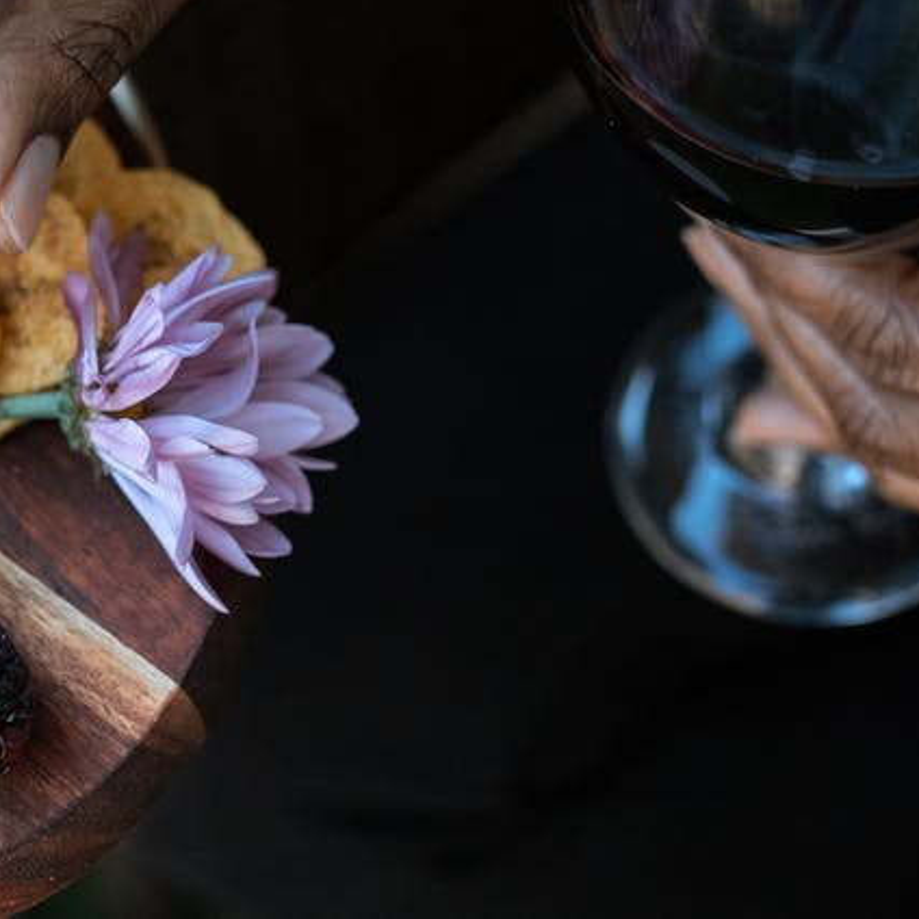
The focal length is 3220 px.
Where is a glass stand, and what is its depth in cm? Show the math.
Location: (759, 495)
Edges: (618, 378), (902, 610)
Size in the image = sqrt((902 - 618)^2 + (610 - 378)^2) = 367 px
Physical size: about 6.8 cm
Depth = focal length * physical size / size in the image = 3220 * 6.8 / 367 = 59.7 cm
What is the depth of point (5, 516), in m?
0.438
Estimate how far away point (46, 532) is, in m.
0.436
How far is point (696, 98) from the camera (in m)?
0.405
